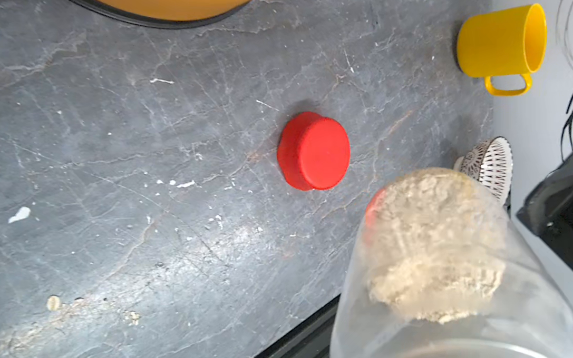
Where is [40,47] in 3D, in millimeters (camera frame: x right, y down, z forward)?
(-143, -74, 237)

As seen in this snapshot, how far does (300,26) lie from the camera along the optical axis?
1.099ft

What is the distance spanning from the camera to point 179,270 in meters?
0.300

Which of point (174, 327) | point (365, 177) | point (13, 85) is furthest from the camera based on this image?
point (365, 177)

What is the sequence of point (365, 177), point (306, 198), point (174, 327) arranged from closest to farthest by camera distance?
point (174, 327), point (306, 198), point (365, 177)

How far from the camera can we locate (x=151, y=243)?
0.285m

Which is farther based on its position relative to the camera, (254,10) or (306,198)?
(306,198)

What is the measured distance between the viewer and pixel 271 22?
319 mm

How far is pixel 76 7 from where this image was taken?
245 mm

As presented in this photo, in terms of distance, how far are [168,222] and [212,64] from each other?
121 millimetres

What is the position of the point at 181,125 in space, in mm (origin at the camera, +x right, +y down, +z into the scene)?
(-77, -38, 287)

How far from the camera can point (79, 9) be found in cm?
24.5

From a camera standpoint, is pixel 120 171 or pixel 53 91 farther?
pixel 120 171

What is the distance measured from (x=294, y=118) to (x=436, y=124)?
0.249 meters

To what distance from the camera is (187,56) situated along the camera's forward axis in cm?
28.3

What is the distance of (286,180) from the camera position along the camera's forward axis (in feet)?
1.139

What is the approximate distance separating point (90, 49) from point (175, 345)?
0.215 metres

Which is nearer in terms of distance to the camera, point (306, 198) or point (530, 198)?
point (530, 198)

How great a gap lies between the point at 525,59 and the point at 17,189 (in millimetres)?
509

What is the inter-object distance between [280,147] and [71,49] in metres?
0.163

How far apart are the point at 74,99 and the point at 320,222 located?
0.234 meters

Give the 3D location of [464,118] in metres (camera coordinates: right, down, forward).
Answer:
(0.282, -0.090, 0.522)

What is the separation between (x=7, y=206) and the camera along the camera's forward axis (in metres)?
0.238
